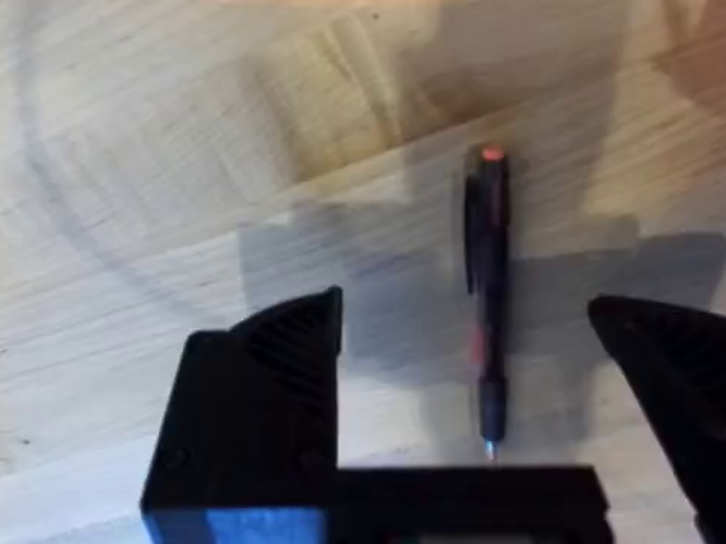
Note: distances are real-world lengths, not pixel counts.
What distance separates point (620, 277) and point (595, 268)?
0.035 ft

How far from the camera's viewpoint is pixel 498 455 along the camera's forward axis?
0.252m

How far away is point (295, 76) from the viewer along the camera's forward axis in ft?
0.612

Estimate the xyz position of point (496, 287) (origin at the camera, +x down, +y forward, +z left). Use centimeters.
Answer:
(0.6, 21.1, -5.1)

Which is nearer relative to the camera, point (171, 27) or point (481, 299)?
point (171, 27)

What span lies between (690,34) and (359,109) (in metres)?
0.107

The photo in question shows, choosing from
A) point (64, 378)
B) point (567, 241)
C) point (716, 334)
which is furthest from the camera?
point (64, 378)

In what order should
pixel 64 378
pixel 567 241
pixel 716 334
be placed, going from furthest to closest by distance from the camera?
pixel 64 378 > pixel 567 241 > pixel 716 334

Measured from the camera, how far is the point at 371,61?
7.26 inches

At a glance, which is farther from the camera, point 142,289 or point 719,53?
point 142,289

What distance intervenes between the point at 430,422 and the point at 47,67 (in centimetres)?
20.3

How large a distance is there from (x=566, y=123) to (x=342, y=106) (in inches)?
3.01

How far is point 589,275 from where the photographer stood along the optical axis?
0.214 meters

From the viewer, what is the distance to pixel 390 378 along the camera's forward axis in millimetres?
235

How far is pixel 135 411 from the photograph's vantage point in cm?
24.6

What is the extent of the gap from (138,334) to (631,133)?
0.204 m

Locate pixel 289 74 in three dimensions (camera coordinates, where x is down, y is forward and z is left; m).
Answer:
(-0.067, 0.187, 0.025)

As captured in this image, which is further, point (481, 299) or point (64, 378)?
point (64, 378)

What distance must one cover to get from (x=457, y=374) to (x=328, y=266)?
0.237 ft

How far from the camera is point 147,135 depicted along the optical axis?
19.6 centimetres

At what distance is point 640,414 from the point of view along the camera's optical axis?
240mm

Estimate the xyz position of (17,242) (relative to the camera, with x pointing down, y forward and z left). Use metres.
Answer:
(-0.012, 0.213, 0.137)

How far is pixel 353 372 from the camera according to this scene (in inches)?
9.24
